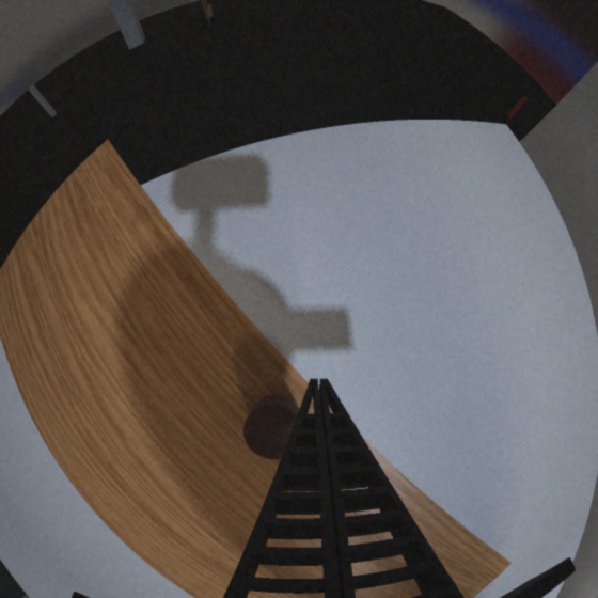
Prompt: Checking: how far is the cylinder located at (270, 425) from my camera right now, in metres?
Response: approx. 0.126 m

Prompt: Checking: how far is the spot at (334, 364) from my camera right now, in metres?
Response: approx. 0.163 m

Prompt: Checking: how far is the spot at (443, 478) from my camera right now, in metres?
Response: approx. 0.149 m

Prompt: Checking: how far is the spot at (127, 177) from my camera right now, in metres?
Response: approx. 0.182 m

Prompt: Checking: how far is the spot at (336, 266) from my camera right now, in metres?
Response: approx. 0.174 m

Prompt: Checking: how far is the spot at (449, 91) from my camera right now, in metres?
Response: approx. 1.328 m

